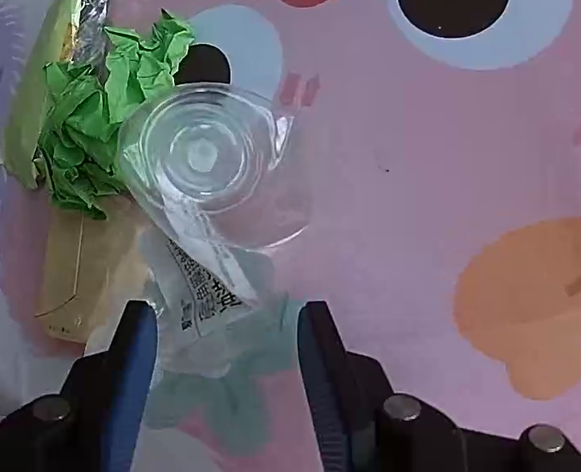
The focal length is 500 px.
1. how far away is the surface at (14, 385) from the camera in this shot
219 mm
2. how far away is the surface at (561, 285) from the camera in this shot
128 mm
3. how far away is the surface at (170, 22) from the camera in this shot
178 mm
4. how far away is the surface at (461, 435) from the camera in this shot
70 mm
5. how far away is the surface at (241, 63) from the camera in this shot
188 mm
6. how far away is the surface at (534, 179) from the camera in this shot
135 mm
